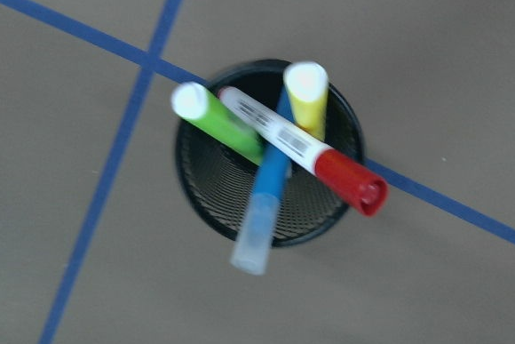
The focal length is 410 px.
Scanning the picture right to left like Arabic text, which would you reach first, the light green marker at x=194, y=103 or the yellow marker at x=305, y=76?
The yellow marker.

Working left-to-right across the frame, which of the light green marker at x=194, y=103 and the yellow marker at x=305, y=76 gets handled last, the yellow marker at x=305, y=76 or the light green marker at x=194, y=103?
The yellow marker.

